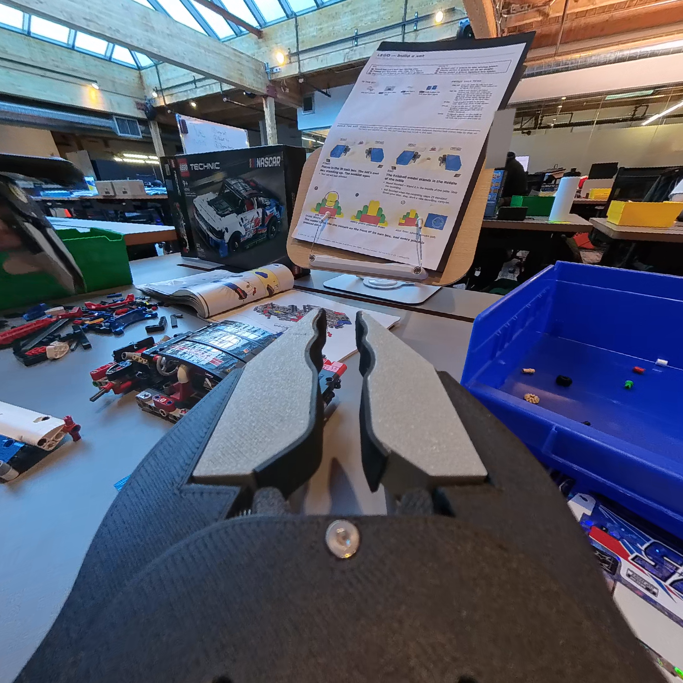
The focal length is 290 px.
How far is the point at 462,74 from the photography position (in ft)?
1.643

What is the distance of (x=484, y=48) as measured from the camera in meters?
0.509

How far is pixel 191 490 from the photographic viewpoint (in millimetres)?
61

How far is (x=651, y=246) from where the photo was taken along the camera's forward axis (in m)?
1.248

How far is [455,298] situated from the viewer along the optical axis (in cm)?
56.0

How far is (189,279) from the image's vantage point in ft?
2.124

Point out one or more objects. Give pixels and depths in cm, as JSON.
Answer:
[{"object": "half-built car", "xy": [184, 364], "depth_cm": 22.1}, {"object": "blue bin", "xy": [577, 435], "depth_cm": 17.8}]

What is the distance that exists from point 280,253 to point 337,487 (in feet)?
1.860

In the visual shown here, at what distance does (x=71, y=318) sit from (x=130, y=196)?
3.135m

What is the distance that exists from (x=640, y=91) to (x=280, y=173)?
750.9 centimetres

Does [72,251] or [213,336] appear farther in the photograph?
[72,251]

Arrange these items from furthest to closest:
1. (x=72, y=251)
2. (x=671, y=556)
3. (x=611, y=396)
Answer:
(x=72, y=251) > (x=611, y=396) > (x=671, y=556)

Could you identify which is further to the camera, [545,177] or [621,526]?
[545,177]

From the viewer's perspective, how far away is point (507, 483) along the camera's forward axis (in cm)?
6.3

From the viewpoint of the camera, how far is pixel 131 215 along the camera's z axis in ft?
11.243

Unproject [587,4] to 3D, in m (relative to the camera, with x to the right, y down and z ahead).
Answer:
(3.529, -4.834, 4.105)

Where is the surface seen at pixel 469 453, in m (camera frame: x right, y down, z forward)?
(0.031, 0.027, 0.069)

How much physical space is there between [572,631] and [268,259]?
2.372 feet
